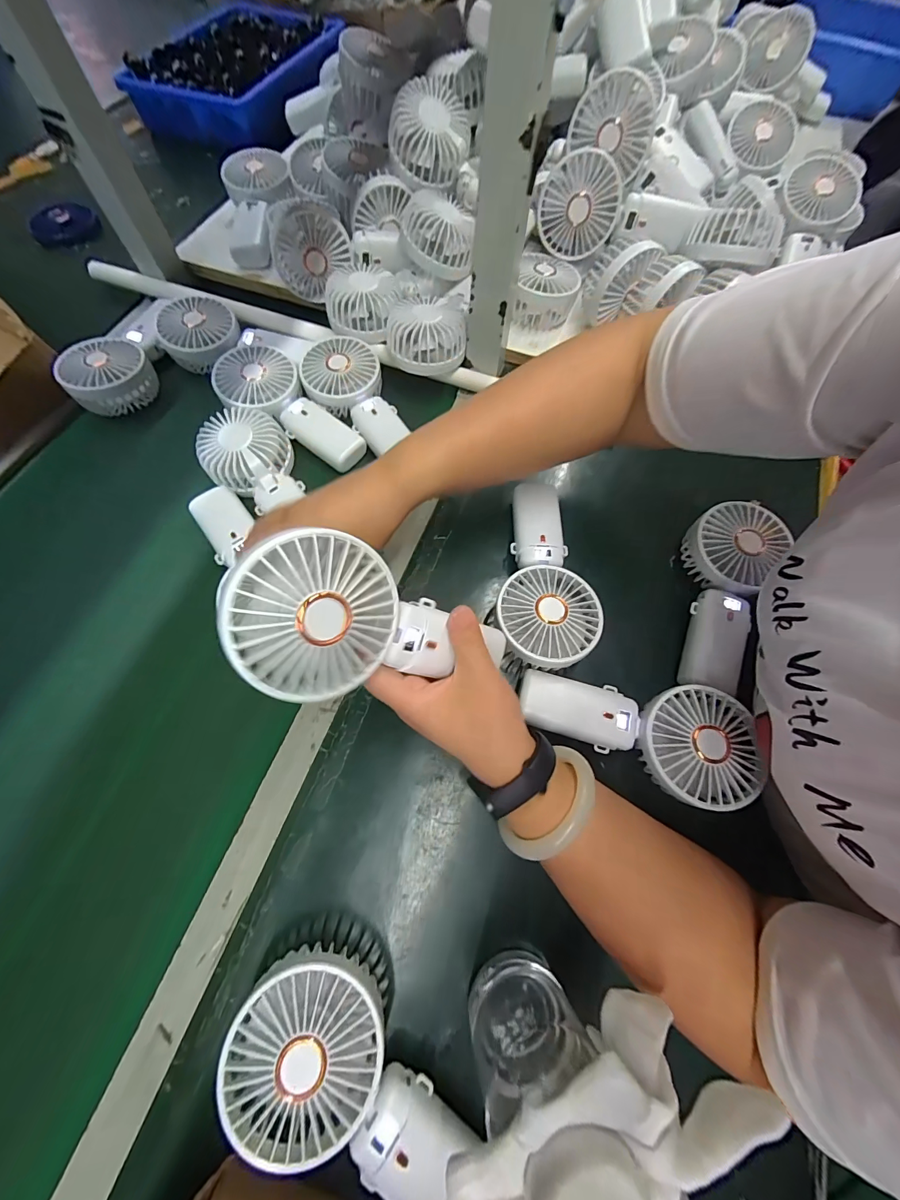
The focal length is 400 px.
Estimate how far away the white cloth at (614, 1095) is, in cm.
16.6
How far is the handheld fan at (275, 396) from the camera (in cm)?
43.3
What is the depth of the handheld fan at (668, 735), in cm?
30.7
